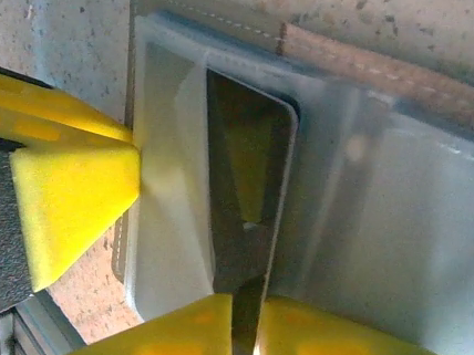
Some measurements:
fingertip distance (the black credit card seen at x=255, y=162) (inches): 1.3
